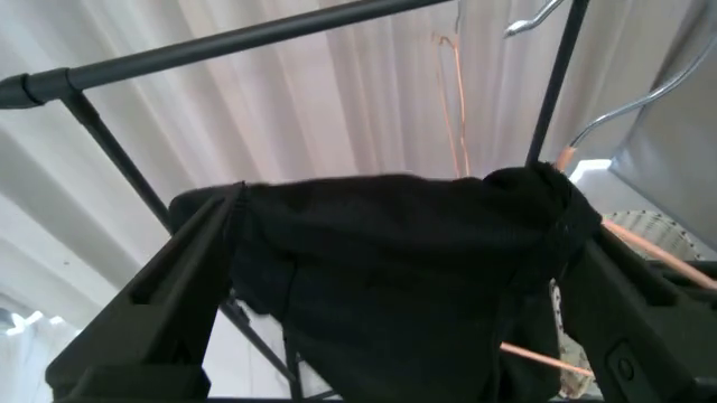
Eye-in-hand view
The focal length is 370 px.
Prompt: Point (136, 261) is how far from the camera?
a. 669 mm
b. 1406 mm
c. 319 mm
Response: b

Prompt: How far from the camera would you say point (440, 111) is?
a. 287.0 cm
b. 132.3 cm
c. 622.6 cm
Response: b

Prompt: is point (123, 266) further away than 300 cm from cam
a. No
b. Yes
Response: a

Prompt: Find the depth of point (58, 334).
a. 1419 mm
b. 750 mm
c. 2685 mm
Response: a

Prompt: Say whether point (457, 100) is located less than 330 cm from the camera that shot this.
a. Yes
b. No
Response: a

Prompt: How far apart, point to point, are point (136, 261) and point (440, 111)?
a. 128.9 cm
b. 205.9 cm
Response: a

